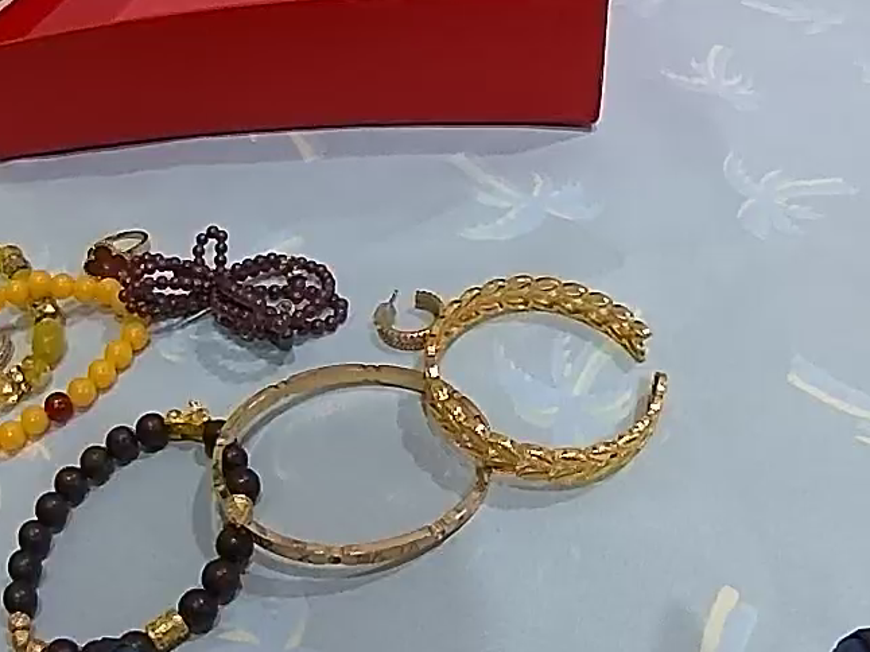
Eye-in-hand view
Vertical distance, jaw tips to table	1 inch.
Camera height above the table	6 inches.
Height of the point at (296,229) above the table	0 inches.
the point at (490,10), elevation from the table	2 inches.
